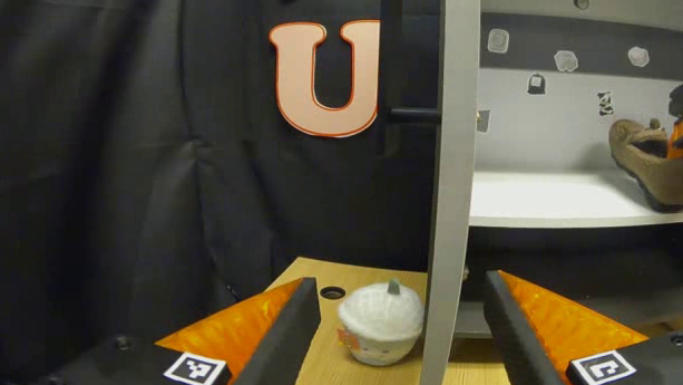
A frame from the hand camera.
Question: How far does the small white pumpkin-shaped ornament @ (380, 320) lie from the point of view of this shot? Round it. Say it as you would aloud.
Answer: Fifty-one centimetres.

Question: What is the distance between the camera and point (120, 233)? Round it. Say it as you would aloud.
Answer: Eighty centimetres.

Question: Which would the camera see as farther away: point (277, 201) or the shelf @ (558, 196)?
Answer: Point (277, 201).

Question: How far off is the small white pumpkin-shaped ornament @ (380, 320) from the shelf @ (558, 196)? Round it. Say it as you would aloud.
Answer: Thirty-three centimetres.

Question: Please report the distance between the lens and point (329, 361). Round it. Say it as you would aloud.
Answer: Fifty-six centimetres.

